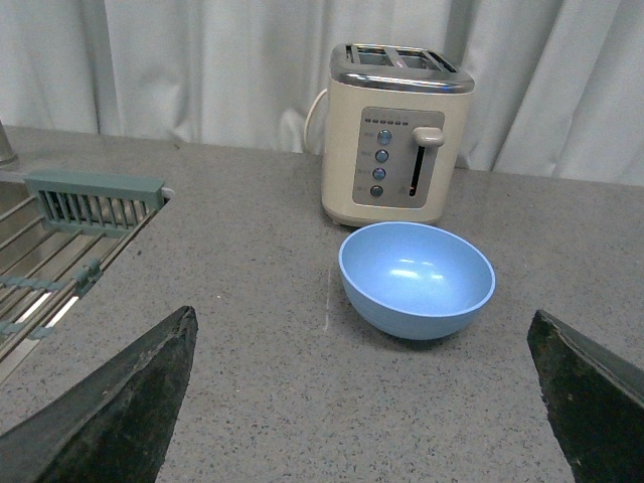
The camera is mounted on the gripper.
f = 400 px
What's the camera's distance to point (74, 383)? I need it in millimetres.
approximately 299 mm
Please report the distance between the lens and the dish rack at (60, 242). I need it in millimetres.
approximately 597 mm
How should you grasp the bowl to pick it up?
Pinch its rim from above
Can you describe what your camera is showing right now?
A light blue bowl sits in front of a cream toaster with a silver top on a grey speckled countertop, with a grey-green slatted rack at the left and dark gripper fingers at the lower edges.
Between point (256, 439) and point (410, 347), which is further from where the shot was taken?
point (410, 347)
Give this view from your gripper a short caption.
Blue bowl and cream toaster on a countertop
